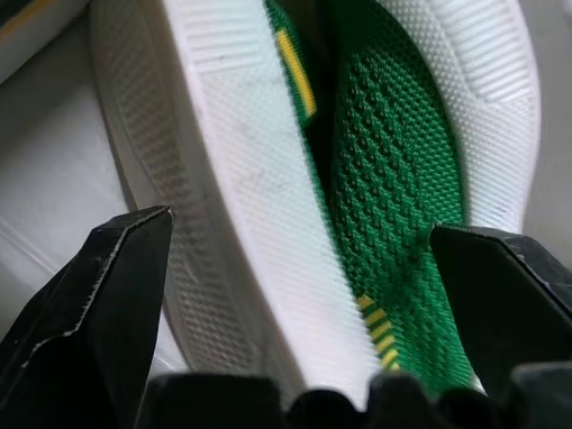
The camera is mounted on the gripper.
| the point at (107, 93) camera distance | 4 in |
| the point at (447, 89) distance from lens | 4 in |
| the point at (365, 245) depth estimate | 4 in |
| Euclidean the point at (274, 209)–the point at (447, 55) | 2 in |
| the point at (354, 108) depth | 4 in |
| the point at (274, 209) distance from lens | 3 in |
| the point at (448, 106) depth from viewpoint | 4 in |
